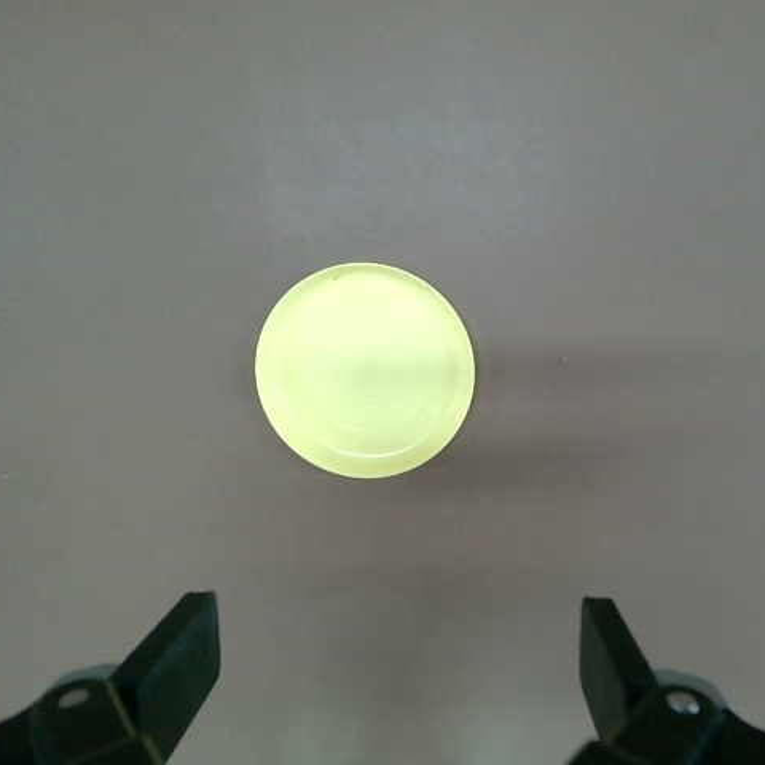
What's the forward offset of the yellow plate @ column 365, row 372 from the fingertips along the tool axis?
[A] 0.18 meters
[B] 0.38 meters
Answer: [B]
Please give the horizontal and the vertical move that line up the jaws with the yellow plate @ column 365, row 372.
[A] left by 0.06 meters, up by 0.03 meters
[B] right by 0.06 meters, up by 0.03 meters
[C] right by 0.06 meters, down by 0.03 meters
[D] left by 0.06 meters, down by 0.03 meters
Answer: [A]
